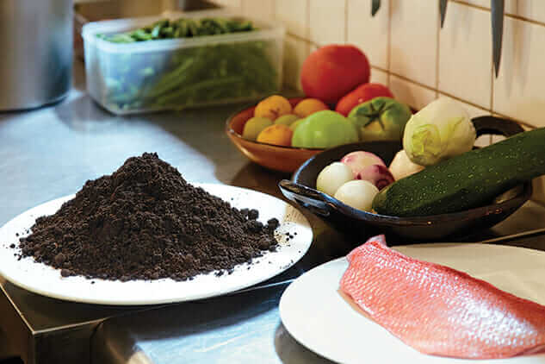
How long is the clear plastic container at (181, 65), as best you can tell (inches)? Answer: about 11.0 inches
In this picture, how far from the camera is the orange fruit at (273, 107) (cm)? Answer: about 144.6 centimeters
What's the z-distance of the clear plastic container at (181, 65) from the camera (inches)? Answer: about 64.7 inches
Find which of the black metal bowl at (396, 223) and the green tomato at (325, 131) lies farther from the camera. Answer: the green tomato
